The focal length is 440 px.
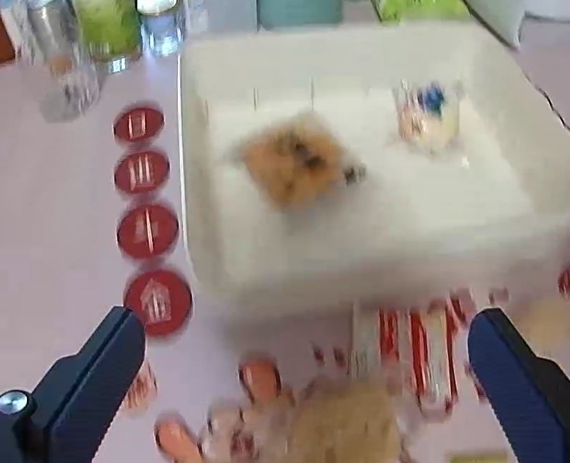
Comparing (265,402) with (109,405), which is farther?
(265,402)

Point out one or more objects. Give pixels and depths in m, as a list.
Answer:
- brown snack packet (296, 159): 0.344 m
- round pink table (20, 254): 0.348 m
- red-and-white packet (409, 344): 0.295 m
- tan cracker packet (347, 432): 0.248 m
- white bin (445, 261): 0.279 m

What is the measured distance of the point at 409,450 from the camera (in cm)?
26.8

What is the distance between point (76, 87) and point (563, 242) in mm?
542

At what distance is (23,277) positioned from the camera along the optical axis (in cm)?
33.6

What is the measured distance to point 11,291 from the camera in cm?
32.7

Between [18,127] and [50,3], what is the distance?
0.494 feet

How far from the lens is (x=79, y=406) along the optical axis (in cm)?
7.7

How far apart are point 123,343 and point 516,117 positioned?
1.323ft

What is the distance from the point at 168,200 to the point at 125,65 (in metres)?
0.225

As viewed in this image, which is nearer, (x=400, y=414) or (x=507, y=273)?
(x=400, y=414)

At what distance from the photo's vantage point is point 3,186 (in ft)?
1.279

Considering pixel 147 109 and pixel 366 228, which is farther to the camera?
pixel 147 109

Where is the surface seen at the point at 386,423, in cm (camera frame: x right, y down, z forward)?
(6.2, 12.2, 25.2)

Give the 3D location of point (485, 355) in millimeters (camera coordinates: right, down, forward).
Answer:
(50, 33, 100)

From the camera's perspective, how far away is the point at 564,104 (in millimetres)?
463

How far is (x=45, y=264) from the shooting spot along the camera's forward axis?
34.4cm

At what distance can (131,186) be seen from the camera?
0.389 meters
